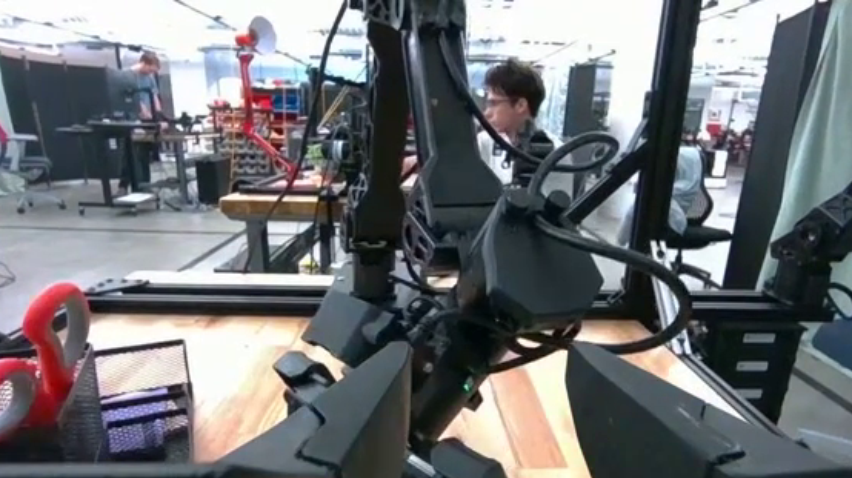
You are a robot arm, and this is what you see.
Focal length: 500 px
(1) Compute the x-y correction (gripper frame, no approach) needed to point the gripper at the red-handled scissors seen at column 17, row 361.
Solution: Left: 20.8 cm, then down: 5.6 cm.
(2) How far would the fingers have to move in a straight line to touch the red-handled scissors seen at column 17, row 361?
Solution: Approximately 23.8 cm.
